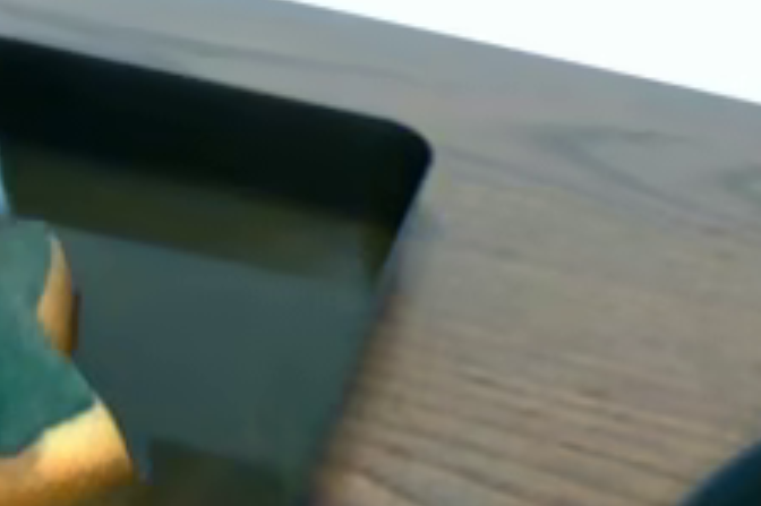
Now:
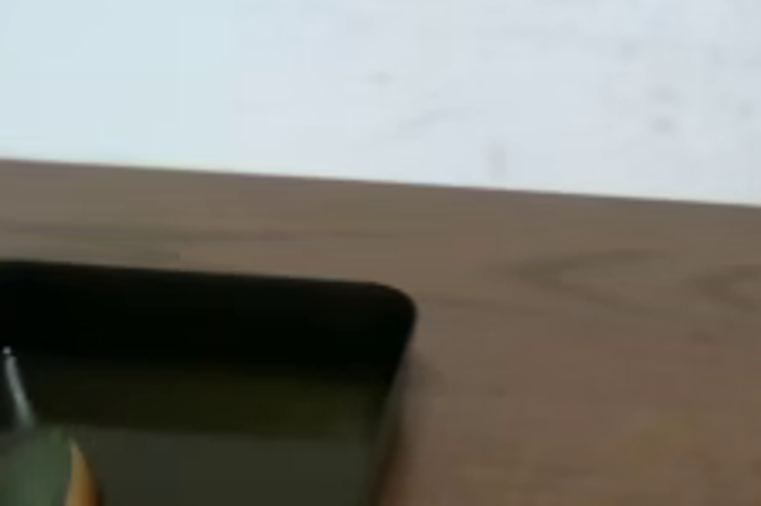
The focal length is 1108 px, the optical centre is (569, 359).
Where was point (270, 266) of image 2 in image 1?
[275, 90]
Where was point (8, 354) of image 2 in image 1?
out of view
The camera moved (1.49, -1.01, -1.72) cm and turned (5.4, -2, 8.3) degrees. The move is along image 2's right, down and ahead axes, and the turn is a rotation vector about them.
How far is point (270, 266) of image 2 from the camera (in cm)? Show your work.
In image 1: (275, 90)
Lens distortion: small
Without the rotation = (275, 90) rotated by (-5.4, 2, -8.3) degrees = (293, 241)
Disparity in y = 241 - 266 = -25 px
Pixels from centre = 241 - 359 = -118 px
Depth = (focal length × move down - pixels from centre × move ahead) / disparity = (1108 × (-1.01) - (-118) × (-1.72)) / (-25) = (-1119.08 - 202.96) / (-25) = -1322.04 / (-25) = 52.9 cm
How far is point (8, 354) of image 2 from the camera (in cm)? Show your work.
In image 1: out of view, so can't triangulate
Depth ≈ 43.9 cm
